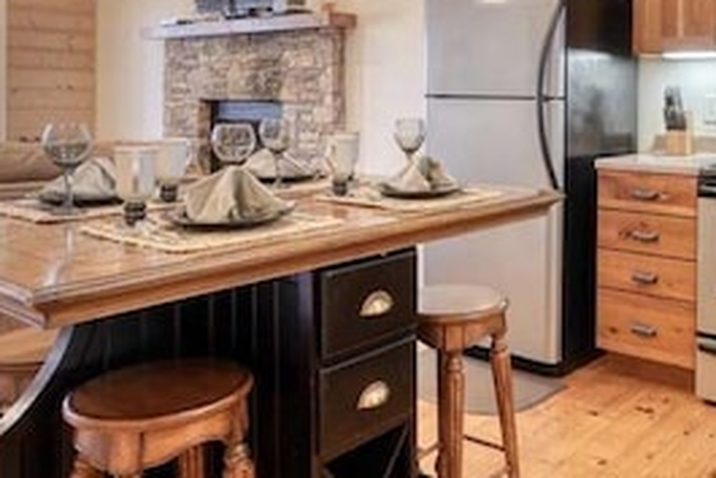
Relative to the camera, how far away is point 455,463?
2.10 m

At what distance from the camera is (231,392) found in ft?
5.30

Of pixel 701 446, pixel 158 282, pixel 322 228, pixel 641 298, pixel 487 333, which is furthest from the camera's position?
pixel 641 298

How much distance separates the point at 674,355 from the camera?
2.98 m

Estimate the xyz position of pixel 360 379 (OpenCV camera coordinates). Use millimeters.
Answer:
(25, 292, 1757)

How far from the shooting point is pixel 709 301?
280 cm

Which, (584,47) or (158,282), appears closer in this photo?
(158,282)

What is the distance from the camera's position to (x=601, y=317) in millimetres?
3221

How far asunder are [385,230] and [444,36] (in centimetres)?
208

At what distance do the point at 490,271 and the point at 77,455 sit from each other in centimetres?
204

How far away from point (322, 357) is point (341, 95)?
11.7ft

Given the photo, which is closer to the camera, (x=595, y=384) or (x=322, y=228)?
(x=322, y=228)

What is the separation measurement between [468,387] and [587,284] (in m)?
0.67

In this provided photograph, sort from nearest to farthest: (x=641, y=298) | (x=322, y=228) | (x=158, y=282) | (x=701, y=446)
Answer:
(x=158, y=282), (x=322, y=228), (x=701, y=446), (x=641, y=298)

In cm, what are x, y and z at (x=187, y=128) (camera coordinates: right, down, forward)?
(-126, -90, 630)

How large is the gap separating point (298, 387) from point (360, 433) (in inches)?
7.0

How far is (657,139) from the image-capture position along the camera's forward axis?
10.9ft

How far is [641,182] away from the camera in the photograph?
2.97 m

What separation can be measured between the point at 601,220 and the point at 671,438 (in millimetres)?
916

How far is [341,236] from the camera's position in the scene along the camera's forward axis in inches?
61.8

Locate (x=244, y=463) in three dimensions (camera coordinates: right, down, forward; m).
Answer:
(-0.19, 0.42, 1.67)

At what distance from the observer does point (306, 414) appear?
5.67 ft

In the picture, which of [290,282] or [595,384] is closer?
[290,282]
